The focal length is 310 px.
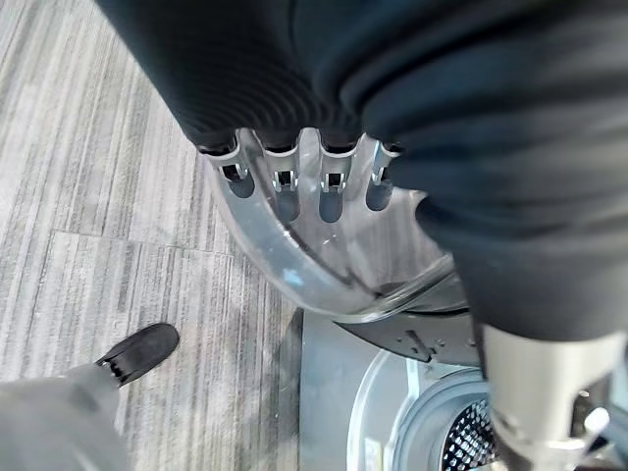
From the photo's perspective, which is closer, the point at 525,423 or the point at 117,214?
the point at 525,423

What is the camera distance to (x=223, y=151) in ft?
0.39

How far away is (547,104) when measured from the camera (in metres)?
0.04

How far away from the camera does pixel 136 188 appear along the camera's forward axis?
0.55m

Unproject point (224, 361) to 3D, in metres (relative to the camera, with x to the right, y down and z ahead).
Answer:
(-0.179, 0.198, 0.567)

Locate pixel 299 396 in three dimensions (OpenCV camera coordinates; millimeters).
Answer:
(-42, 286, 617)

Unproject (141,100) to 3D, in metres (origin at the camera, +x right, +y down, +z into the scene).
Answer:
(-0.338, -0.292, 0.578)

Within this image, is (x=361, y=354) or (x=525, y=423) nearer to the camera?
(x=525, y=423)

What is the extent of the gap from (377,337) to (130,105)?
0.60 meters

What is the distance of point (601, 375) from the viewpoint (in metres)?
0.07

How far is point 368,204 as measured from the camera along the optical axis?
0.533 ft

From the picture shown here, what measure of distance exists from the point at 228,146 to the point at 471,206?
3.60 inches

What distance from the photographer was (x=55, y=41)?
519 mm

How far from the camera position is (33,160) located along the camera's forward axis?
1.569 ft

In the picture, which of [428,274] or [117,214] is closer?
[428,274]

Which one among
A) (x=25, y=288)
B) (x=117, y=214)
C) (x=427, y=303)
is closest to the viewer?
(x=427, y=303)

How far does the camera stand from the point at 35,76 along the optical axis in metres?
0.50

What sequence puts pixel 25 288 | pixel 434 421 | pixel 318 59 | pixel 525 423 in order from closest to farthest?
pixel 318 59 → pixel 525 423 → pixel 434 421 → pixel 25 288

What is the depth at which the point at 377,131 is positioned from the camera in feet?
0.23

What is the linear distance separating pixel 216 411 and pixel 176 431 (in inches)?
2.62

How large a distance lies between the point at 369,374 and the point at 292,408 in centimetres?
24.5

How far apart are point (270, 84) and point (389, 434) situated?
469 mm
